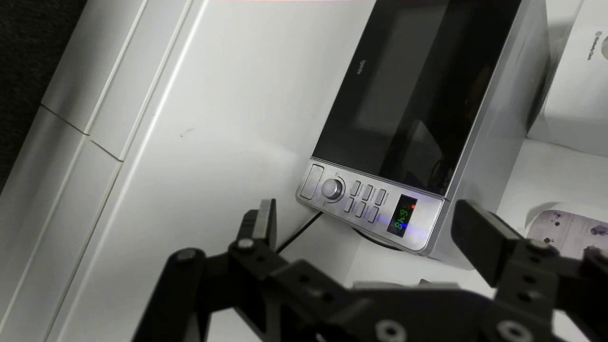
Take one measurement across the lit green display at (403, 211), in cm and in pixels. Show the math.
Physical span ≈ 5.4 cm
Endpoints: (395, 234), (409, 197)
Span in pixels = √((409 − 395)² + (234 − 197)²) = 40 px
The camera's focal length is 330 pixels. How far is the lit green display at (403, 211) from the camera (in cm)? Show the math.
Depth = focal length × physical span ÷ span in pixels = 330 × 5.4 ÷ 40 = 44.6 cm
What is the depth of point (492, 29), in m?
0.442
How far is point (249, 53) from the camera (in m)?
0.452
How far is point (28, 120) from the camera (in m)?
1.025
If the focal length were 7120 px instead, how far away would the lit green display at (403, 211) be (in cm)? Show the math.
Depth = focal length × physical span ÷ span in pixels = 7120 × 5.4 ÷ 40 = 961.2 cm
